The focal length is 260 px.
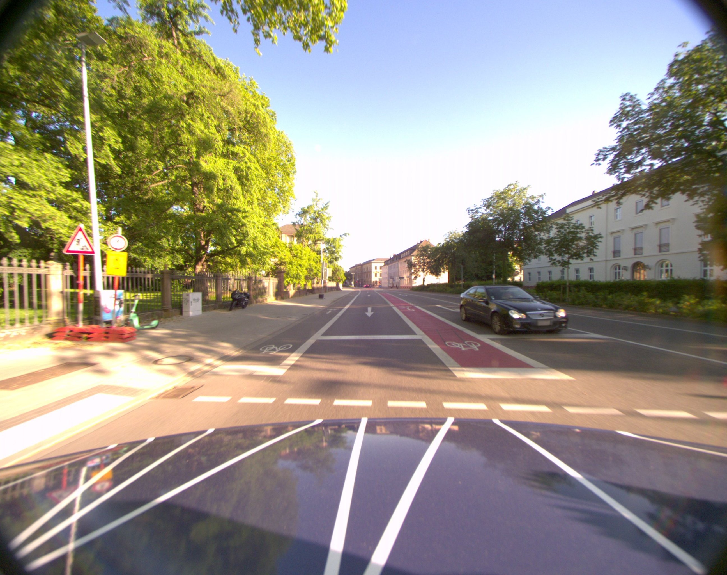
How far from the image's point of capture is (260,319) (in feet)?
39.3

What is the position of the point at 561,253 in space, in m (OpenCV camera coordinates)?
(13.19, -2.47, 17.11)

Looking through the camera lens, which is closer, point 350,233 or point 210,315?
point 210,315

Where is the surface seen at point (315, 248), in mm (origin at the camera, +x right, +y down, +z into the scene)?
(-10447, -8837, 53418)

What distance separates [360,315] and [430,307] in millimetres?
5997

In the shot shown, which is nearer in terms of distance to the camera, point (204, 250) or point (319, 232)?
point (204, 250)

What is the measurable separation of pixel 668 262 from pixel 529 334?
38.3 meters

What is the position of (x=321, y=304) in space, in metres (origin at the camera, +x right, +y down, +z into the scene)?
(-3.69, 1.18, 21.78)

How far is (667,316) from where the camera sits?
37.1 feet

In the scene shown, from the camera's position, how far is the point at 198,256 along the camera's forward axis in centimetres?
1717

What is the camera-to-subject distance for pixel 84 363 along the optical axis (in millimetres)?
5448

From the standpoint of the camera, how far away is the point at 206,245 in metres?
16.3

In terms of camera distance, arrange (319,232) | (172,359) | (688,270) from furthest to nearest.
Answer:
(319,232) → (688,270) → (172,359)

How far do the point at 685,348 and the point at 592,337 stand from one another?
1651 millimetres

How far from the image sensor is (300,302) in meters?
22.0

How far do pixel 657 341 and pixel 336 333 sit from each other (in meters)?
9.12

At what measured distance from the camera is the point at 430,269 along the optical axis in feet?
181

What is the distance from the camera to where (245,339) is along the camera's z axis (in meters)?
8.24

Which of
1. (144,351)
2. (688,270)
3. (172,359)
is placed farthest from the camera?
(688,270)

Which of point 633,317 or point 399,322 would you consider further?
point 633,317

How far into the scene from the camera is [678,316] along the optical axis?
36.5ft

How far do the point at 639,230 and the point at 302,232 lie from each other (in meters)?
54.9

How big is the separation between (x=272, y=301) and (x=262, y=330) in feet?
39.6
